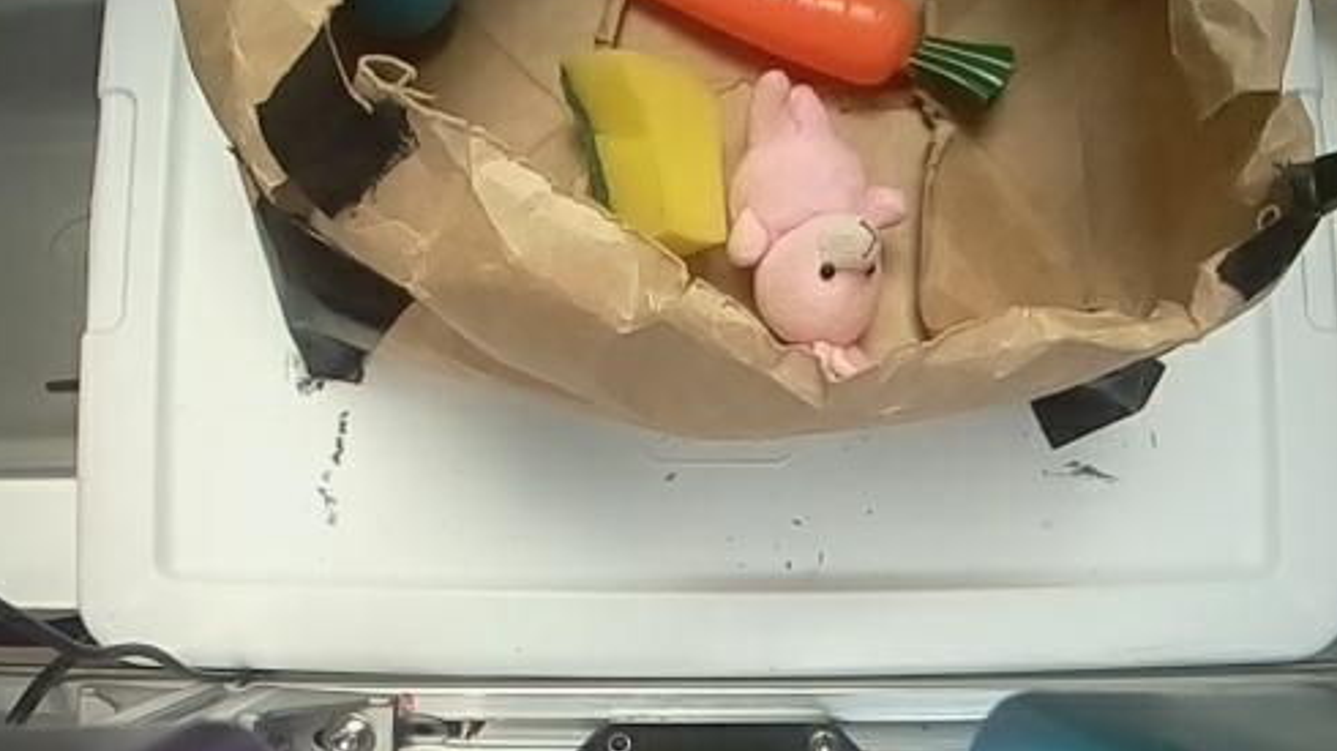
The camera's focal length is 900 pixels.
How much jaw opening does the sponge require?
A) 1.5 inches
B) 0.9 inches
C) 0.5 inches
Answer: A
How much does the sponge measure along its longest side?
A) 3.7 inches
B) 2.3 inches
C) 0.9 inches
D) 1.5 inches
Answer: B
Estimate the distance from the camera to the carrot.
A) 17.5 inches
B) 10.5 inches
C) 6.3 inches
Answer: B
What is the direct line distance between the carrot located at (792, 15) and the sponge located at (653, 148)?
A) 1.3 inches
B) 2.6 inches
Answer: B
